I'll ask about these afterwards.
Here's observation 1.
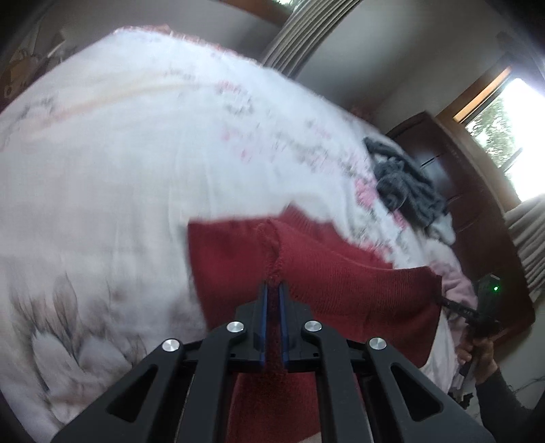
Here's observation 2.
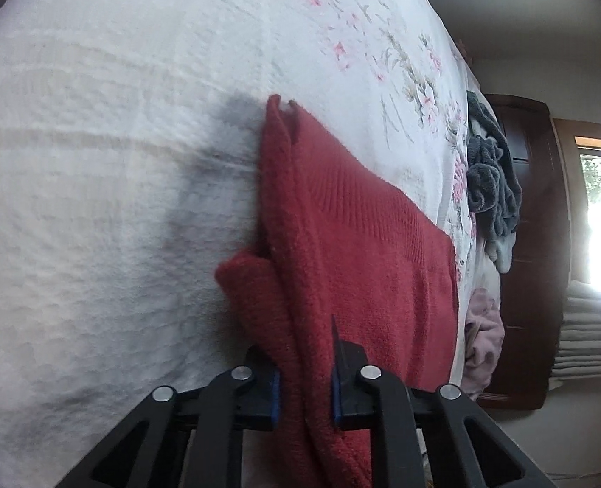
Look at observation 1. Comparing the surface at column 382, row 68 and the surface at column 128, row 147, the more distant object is the surface at column 382, row 68.
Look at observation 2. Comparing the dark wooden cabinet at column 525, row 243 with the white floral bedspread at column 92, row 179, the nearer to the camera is the white floral bedspread.
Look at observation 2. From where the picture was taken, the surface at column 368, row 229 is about 183 millimeters away.
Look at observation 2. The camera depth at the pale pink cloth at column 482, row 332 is 711 millimeters.
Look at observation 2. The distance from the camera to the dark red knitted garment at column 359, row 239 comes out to 173 millimeters.
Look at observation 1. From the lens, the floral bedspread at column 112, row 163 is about 237 millimeters away.
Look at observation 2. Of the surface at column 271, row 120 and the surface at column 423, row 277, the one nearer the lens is the surface at column 271, row 120.
